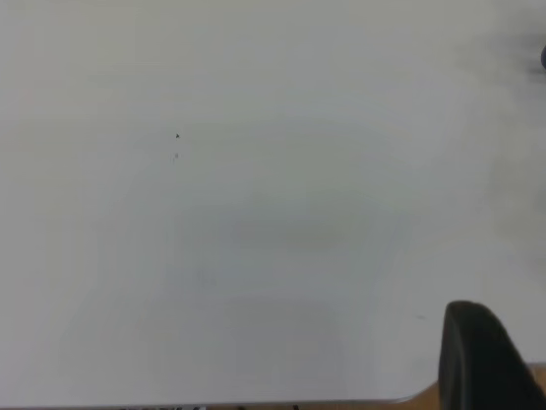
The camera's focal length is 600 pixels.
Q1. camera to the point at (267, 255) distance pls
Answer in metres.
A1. 0.501 metres

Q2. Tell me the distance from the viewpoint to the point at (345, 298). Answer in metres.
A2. 0.482 metres

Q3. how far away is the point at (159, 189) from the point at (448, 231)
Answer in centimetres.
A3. 25.1 centimetres

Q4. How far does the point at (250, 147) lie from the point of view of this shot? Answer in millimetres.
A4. 548 millimetres

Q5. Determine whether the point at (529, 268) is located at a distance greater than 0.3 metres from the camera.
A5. yes

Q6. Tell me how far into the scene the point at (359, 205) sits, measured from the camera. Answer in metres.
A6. 0.518 metres

